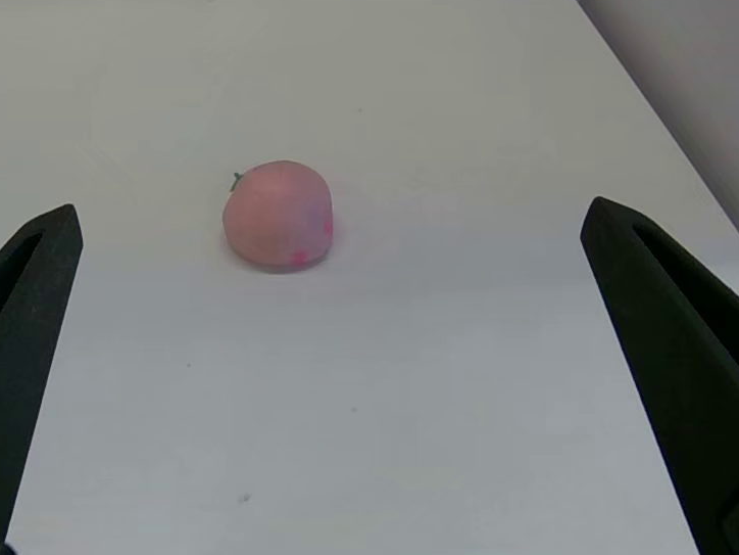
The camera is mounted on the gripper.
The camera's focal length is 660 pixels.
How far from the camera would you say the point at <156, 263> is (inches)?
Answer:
14.3
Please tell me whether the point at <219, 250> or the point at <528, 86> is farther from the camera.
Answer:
point at <528, 86>
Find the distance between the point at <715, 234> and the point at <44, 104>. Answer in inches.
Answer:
18.1
